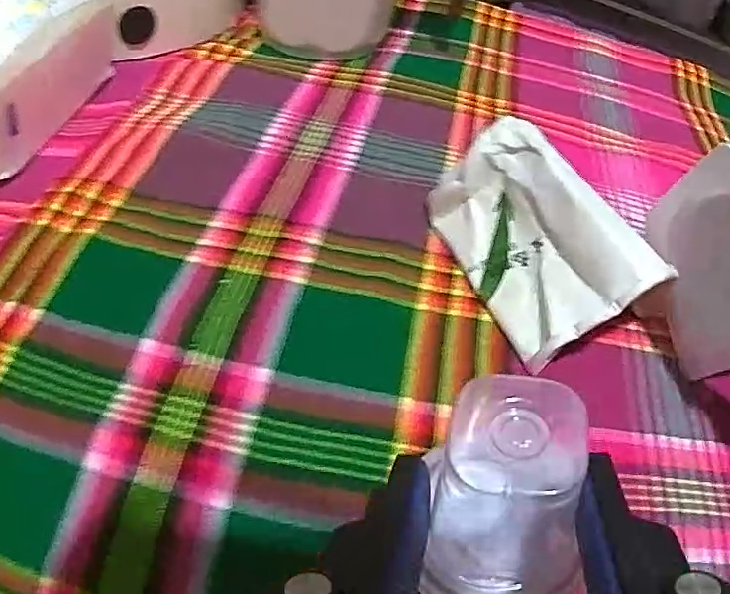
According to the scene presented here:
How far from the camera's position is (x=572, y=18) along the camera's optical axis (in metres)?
1.015

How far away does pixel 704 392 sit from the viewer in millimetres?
176

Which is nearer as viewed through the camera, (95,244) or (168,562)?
(168,562)

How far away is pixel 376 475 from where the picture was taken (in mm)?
147

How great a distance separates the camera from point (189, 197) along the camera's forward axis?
212mm

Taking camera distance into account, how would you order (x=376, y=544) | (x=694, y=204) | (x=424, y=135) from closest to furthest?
(x=376, y=544), (x=694, y=204), (x=424, y=135)

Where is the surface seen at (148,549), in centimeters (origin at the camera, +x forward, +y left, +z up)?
(12.6, 5.2, -5.6)

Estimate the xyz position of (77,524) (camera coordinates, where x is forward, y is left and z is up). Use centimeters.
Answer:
(12.7, 7.1, -5.1)

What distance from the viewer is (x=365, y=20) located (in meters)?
0.298

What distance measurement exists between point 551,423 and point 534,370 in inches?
3.10

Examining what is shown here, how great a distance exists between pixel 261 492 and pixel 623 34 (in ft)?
3.739

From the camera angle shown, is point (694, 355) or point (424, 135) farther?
point (424, 135)

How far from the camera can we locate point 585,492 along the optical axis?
0.322ft

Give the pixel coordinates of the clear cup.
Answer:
[505, 506]

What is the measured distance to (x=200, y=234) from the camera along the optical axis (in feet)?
0.656

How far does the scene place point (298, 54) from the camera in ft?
1.008

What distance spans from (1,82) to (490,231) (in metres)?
0.187

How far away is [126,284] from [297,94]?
133 mm
